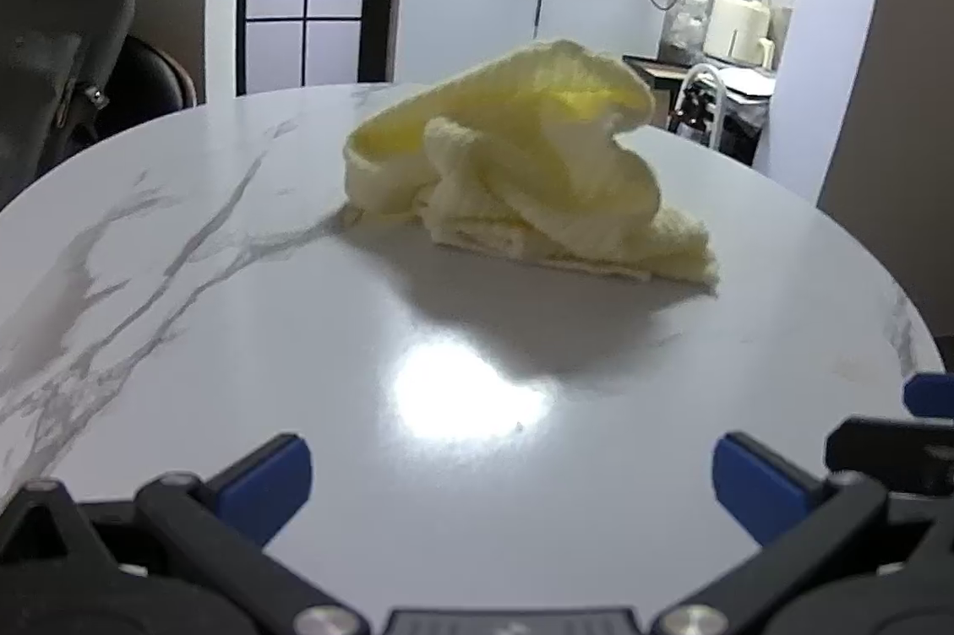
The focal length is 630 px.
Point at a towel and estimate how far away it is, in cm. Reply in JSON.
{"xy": [505, 159], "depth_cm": 29.0}
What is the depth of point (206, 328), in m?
0.229
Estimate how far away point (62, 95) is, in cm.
56.9
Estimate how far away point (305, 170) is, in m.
0.371
